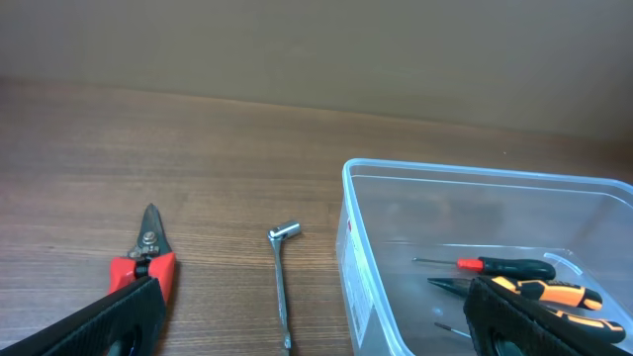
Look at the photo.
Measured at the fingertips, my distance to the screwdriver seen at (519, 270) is thirty-one centimetres.
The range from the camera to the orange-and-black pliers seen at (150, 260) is twenty-seven centimetres.
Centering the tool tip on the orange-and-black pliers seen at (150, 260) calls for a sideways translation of fourteen centimetres to the left.
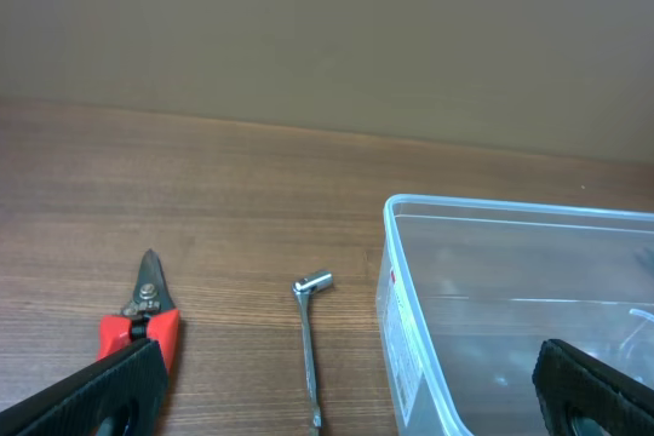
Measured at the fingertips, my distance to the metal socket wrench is twenty-three centimetres.
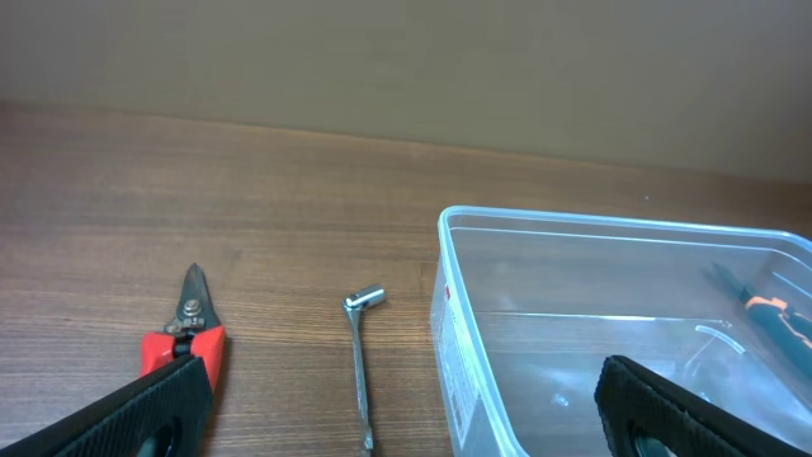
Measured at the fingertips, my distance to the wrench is twenty-four centimetres.
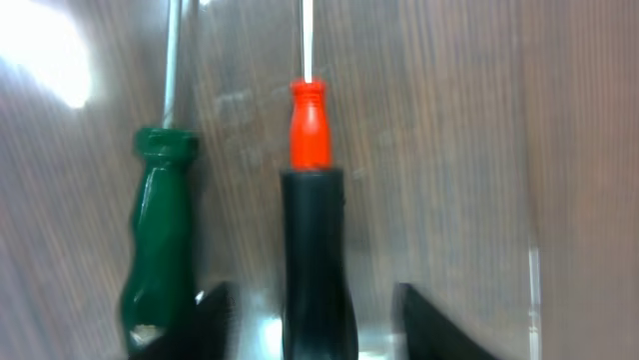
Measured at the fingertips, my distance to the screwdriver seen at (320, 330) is one centimetre.
